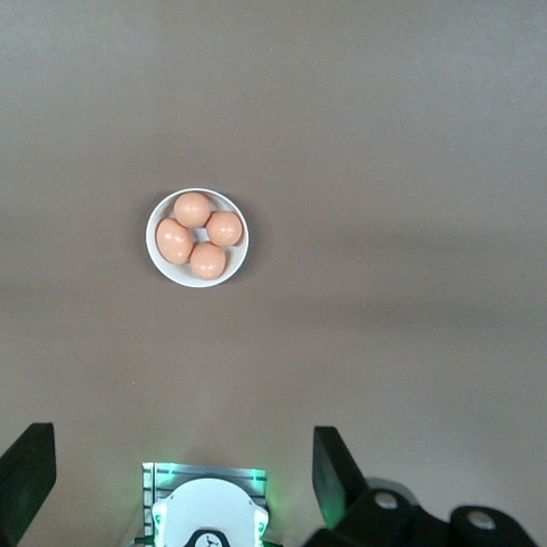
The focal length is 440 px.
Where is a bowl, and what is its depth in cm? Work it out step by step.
Pixel: (180, 274)
Edges: (146, 238), (247, 238)
Size in pixels = 247 − 146 = 101 px
True size ≈ 11.9 cm
Depth = focal length × true size ÷ size in pixels = 440 × 11.9 ÷ 101 = 51.8 cm
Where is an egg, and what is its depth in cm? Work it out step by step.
Pixel: (174, 242)
Edges: (157, 230), (189, 253)
Size in pixels = √((189 − 157)² + (253 − 230)²) = 39 px
True size ≈ 4.7 cm
Depth = focal length × true size ÷ size in pixels = 440 × 4.7 ÷ 39 = 53.0 cm
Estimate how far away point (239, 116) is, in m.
0.509
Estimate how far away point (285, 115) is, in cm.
50.6
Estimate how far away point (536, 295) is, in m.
0.568
